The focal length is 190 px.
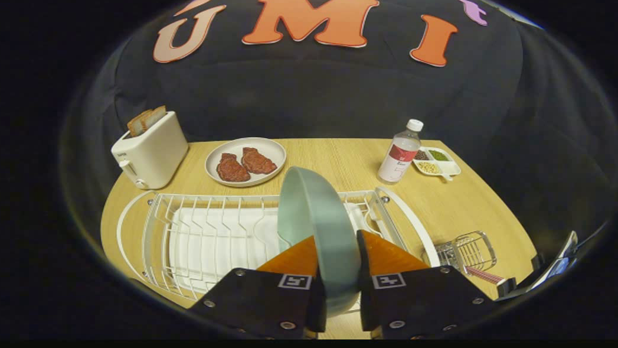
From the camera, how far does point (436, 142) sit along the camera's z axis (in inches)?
24.72

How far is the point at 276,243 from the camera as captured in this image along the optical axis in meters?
0.30

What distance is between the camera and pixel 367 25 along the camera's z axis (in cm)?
35.0

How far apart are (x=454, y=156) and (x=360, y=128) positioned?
369 mm

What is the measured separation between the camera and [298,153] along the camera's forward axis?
0.52 metres

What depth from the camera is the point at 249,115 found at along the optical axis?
561 millimetres

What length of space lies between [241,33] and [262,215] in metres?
0.53

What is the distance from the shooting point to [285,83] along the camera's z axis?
491 millimetres

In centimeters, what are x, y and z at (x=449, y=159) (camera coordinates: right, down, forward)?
(43.7, -4.8, 49.0)

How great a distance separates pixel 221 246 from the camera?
285 millimetres

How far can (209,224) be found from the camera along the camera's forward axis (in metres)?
0.31

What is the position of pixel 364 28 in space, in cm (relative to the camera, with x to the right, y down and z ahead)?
(13.0, -44.9, 35.8)

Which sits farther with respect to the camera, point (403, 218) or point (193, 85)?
point (193, 85)

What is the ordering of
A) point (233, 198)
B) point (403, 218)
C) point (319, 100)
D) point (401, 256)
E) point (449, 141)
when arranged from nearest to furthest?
point (401, 256)
point (233, 198)
point (403, 218)
point (319, 100)
point (449, 141)

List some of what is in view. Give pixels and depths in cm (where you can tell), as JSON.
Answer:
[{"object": "plate", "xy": [319, 230], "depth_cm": 9.5}, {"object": "clear bottle", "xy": [399, 152]}, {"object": "spoon", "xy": [485, 275]}, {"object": "dish rack", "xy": [213, 230], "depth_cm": 30.7}, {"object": "wooden bench", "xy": [355, 162], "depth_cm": 49.8}, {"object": "small wire basket", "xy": [468, 251]}]

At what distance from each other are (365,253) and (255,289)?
0.213ft

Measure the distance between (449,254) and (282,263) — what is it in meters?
0.30

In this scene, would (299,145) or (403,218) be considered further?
(299,145)
